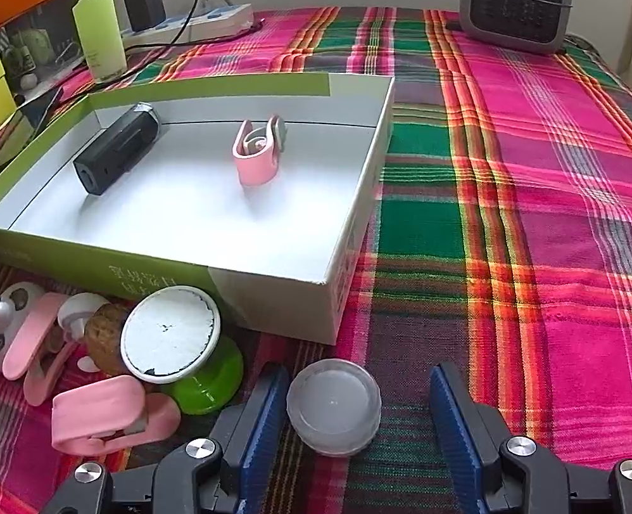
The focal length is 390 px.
(1) the depth at the spot at (223, 470)?
Options: 5.7 inches | 11.3 inches | 2.9 inches
Solution: 2.9 inches
(2) Need the farther of the spot at (106, 101) and the spot at (187, 426) from the camera.
Options: the spot at (106, 101) | the spot at (187, 426)
Solution: the spot at (106, 101)
(3) What depth would a depth sensor at the camera report for the spot at (589, 233)?
Options: 6.1 inches | 8.9 inches
Solution: 6.1 inches
